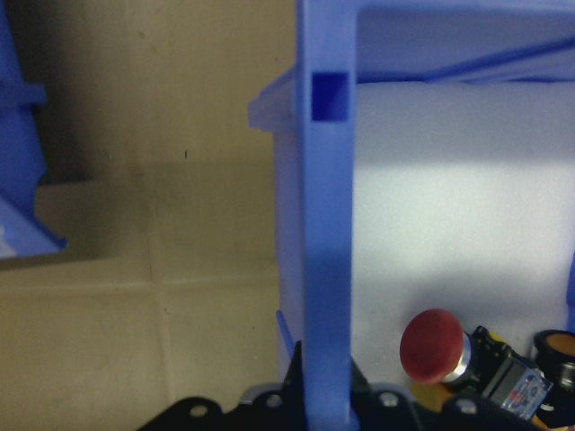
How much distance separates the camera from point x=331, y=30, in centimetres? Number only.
8.0

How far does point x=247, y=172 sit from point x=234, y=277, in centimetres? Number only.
9.4

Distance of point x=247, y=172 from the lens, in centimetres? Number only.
33.7

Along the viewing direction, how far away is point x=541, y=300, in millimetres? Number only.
241

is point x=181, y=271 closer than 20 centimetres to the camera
no

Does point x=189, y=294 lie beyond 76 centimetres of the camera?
no

